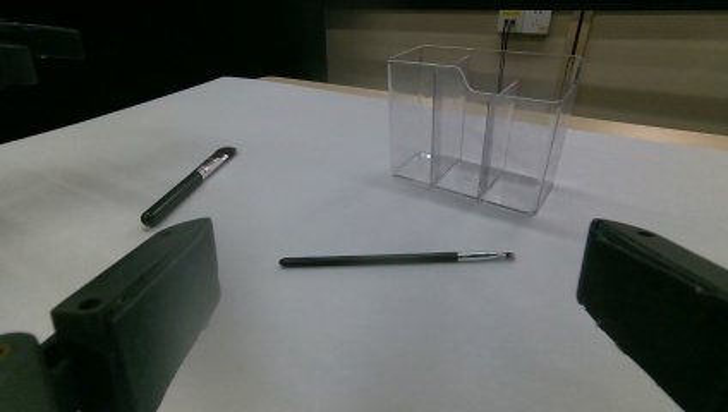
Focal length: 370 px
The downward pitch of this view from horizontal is 33°.
